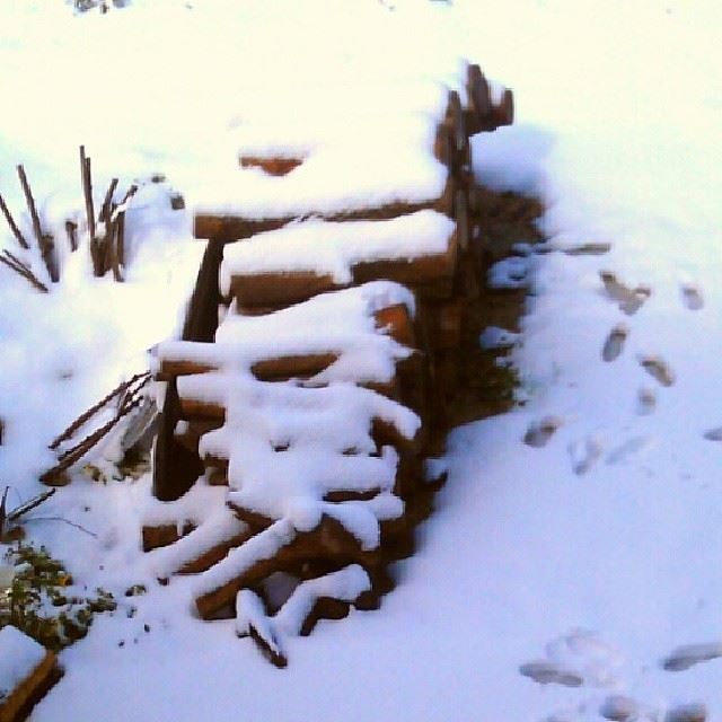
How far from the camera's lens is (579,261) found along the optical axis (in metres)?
4.02

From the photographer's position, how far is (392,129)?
11.0ft

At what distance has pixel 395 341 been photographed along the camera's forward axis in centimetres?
295

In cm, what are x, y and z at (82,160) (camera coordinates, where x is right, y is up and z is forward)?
(-130, 94, 440)

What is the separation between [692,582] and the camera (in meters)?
2.69

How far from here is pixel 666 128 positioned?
197 inches

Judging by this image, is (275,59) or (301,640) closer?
(301,640)

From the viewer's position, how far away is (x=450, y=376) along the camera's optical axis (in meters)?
3.43

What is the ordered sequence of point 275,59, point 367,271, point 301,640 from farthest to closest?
point 275,59, point 367,271, point 301,640

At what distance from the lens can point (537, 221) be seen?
14.1 feet

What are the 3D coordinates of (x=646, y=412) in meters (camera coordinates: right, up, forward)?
(1.01, -0.18, 3.32)

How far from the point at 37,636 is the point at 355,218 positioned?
5.40ft

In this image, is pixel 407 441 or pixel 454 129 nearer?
pixel 407 441

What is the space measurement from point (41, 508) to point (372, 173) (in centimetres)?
164

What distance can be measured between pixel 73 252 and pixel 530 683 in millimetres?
2976

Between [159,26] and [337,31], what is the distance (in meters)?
1.29

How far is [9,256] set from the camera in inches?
169

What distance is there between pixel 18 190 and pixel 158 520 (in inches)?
102

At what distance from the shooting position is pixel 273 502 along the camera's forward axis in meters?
2.69

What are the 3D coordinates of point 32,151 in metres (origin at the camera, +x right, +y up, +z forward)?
(-1.82, 1.16, 5.20)

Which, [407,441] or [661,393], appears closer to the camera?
[407,441]

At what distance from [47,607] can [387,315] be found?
1.37m

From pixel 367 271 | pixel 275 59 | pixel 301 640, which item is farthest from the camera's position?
pixel 275 59
